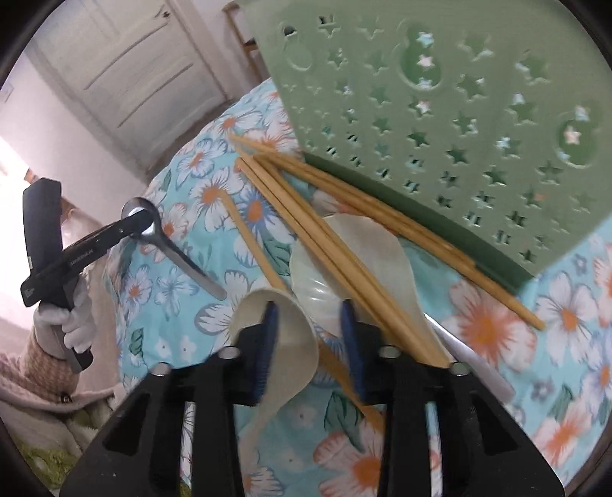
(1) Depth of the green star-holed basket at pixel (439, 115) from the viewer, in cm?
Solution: 6.8
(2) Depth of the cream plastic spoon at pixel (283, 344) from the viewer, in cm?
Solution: 11.8
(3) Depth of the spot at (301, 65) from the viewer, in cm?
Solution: 8.8
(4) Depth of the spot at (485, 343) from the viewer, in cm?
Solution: 9.4
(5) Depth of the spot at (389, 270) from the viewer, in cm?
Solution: 12.6
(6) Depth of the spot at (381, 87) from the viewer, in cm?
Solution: 7.5
